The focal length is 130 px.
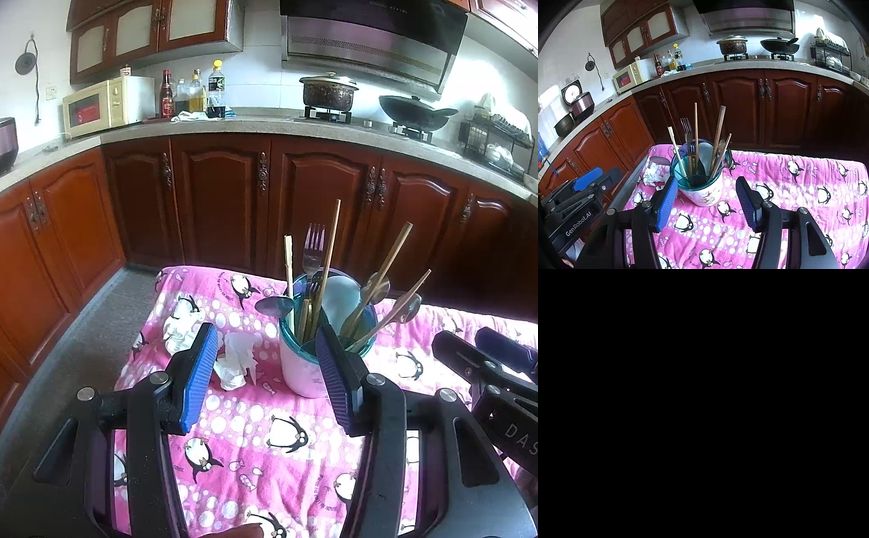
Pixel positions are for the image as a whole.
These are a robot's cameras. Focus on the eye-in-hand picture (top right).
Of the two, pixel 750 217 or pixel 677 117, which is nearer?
pixel 750 217

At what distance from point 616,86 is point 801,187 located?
195.0 centimetres

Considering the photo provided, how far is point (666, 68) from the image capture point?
3.595ft

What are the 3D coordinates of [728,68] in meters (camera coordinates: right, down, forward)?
(0.149, -0.501, 0.703)

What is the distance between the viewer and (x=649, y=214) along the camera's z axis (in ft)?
0.232

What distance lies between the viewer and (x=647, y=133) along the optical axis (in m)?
1.343

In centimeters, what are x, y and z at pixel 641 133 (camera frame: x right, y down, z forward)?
(-69.1, -14.7, 125.6)

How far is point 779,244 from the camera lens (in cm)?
4.2

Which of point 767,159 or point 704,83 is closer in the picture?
point 767,159

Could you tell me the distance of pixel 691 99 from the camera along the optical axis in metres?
0.955

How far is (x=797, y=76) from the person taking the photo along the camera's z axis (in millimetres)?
564

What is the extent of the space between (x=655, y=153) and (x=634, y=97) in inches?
38.11

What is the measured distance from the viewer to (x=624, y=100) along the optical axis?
0.997m

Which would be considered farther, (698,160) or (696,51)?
(696,51)

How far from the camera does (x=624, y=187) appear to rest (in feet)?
3.514

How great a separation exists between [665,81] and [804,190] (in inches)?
42.58

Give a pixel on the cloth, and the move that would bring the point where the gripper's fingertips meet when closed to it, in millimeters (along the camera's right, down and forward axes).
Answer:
(796, 186), offset (253, 72, 144)

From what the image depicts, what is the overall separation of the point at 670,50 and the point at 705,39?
0.387 metres
